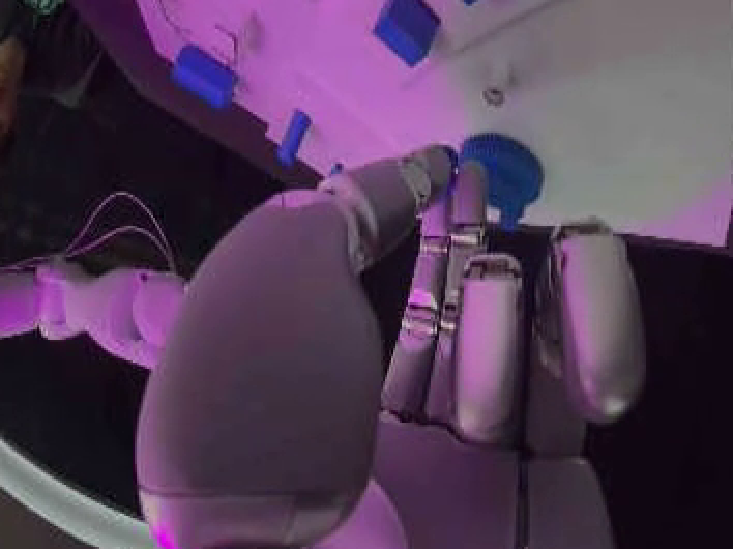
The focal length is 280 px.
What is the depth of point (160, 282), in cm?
30.5
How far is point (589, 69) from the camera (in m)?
0.084
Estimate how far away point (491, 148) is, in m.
0.162
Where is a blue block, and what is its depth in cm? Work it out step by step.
Location: (406, 23)
Endpoints: (385, 4), (429, 48)
Size in pixels = √((429 − 385)² + (48 − 4)²) = 62 px
Actual size ≈ 2.2 cm
Depth = focal length × actual size / size in pixels = 280 × 2.2 / 62 = 9.9 cm
